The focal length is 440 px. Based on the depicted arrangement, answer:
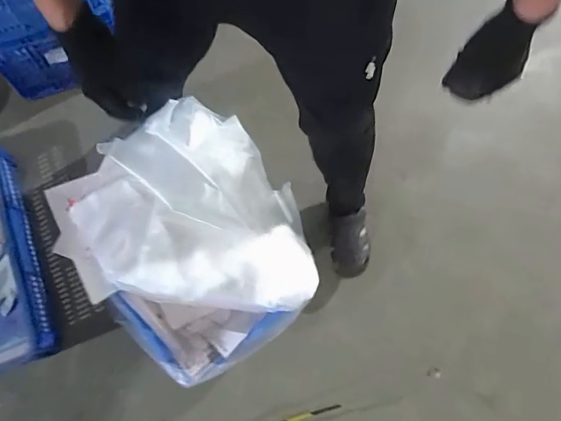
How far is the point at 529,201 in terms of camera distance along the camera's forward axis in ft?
5.492

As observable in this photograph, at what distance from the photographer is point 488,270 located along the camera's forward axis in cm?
165.4

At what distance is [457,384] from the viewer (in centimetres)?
147.8

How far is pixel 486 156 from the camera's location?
1732 millimetres

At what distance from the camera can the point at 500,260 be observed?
1656 millimetres

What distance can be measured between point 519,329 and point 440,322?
234 mm

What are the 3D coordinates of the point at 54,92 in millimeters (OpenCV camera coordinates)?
(-680, -354, 1261)

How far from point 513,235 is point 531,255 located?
0.086 meters

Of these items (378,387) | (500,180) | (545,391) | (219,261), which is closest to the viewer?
(219,261)

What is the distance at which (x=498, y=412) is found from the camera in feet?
4.503

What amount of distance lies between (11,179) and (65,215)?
32.9cm

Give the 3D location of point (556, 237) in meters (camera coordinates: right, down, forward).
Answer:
(0.938, 0.093, 1.620)

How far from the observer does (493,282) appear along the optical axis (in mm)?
1636

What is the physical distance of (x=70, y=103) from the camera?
4.154 feet

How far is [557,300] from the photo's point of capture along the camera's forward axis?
5.072ft

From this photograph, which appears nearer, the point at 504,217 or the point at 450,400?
the point at 450,400

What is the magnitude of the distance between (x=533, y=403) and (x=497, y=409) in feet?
0.324

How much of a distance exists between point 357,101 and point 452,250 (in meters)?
1.186

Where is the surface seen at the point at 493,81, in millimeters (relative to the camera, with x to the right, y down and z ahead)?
(277, -171, 613)

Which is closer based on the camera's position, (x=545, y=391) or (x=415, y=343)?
(x=545, y=391)

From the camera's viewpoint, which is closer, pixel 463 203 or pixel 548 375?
pixel 548 375

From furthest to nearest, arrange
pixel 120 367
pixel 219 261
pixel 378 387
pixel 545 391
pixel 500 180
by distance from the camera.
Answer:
pixel 500 180 > pixel 378 387 > pixel 545 391 > pixel 120 367 > pixel 219 261

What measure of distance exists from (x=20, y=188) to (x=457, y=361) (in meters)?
1.449
